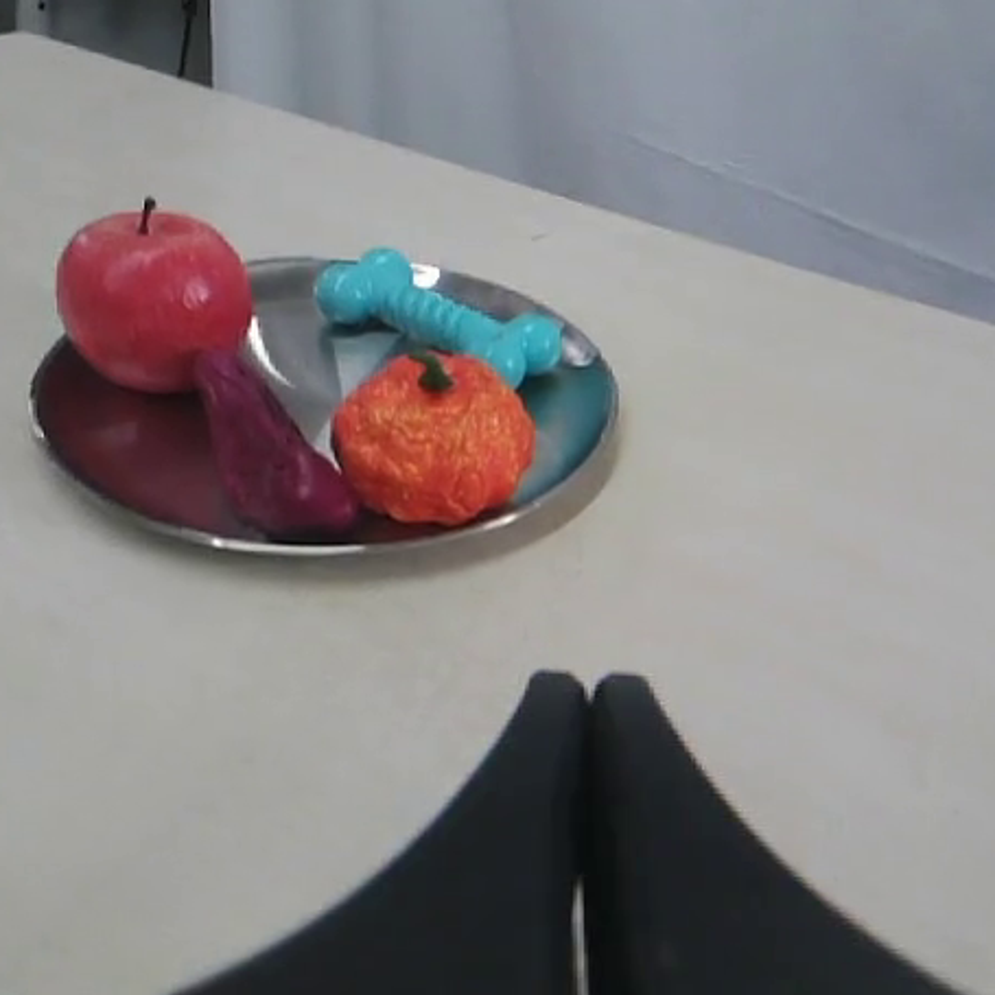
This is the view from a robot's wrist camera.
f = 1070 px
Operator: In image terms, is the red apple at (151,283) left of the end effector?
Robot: Yes.
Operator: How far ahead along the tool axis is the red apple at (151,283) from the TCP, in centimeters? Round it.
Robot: 36 centimeters.
